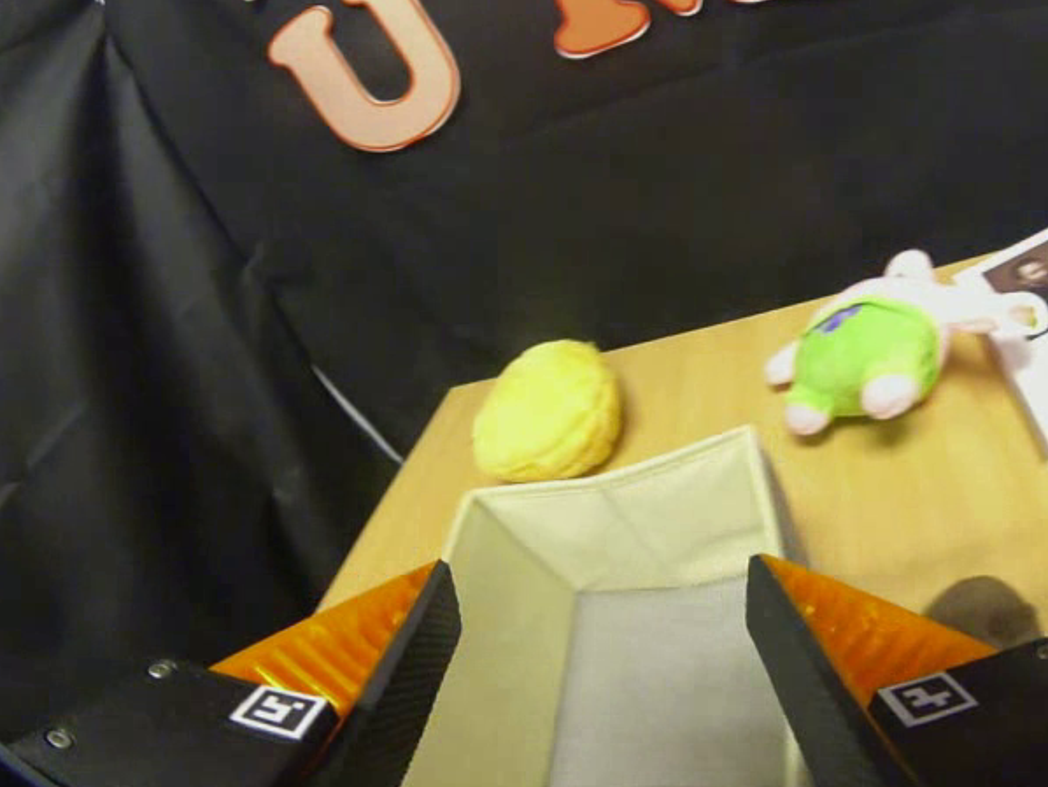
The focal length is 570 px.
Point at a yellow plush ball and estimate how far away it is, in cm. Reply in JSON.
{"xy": [547, 428], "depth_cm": 51.9}
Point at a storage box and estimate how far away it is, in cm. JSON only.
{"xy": [608, 752], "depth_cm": 27.2}
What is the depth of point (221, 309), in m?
0.849
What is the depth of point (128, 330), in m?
0.729
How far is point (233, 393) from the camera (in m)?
0.866
